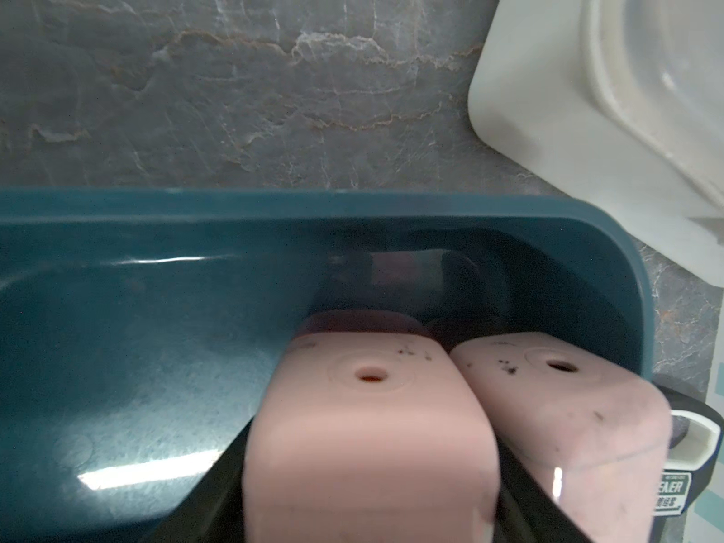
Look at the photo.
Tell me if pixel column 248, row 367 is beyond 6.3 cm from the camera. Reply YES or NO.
YES.
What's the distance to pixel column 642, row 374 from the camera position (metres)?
Approximately 0.108 m.
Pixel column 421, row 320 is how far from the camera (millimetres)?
Approximately 148 mm.
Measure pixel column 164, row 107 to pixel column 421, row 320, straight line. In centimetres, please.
Approximately 13.3 cm.
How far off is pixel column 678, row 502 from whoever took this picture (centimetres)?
Approximately 22.6 cm.
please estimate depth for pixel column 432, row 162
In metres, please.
Approximately 0.144 m.
